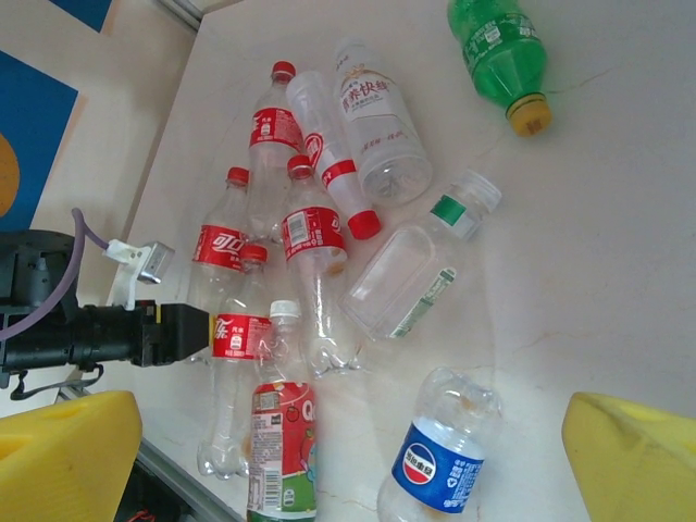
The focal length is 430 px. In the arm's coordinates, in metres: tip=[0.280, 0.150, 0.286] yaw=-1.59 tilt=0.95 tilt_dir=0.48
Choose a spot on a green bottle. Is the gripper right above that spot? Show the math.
Green bottle: pixel (494, 49)
Where the gripper would land: (559, 408)
Gap right in the picture ≈ 0.001 m
Gap up in the picture ≈ 0.277 m
Picture right, in the arm's axes = (cos(yaw), sin(yaw)) = (cos(-1.59), sin(-1.59)) = (-0.019, -1.000)
Picture up, in the arm's axes = (-sin(yaw), cos(yaw)) = (1.000, -0.019)
Move = gap right · picture right + gap up · picture up = 0.001 · (-0.019, -1.000) + 0.277 · (1.000, -0.019) = (0.277, -0.006) m
Goal = tip + move = (0.280, 0.150) + (0.277, -0.006) = (0.557, 0.144) m
Distance to move = √(0.277² + (-0.006)²) = 0.277 m
Lined up (within 0.02 m)? 0.277 ≥ 0.02, so no
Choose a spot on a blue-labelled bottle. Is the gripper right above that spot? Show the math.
Blue-labelled bottle: pixel (435, 468)
Where the gripper would land: (559, 408)
Gap right in the picture ≈ -0.074 m
Gap up in the picture ≈ -0.039 m
Picture right, in the arm's axes = (cos(yaw), sin(yaw)) = (cos(-1.59), sin(-1.59)) = (-0.019, -1.000)
Picture up, in the arm's axes = (-sin(yaw), cos(yaw)) = (1.000, -0.019)
Move = gap right · picture right + gap up · picture up = -0.074 · (-0.019, -1.000) + (-0.039) · (1.000, -0.019) = (-0.038, 0.075) m
Goal = tip + move = (0.280, 0.150) + (-0.038, 0.075) = (0.242, 0.225) m
Distance to move = √((-0.038)² + 0.075²) = 0.084 m
Lined up (within 0.02 m)? 0.084 ≥ 0.02, so no
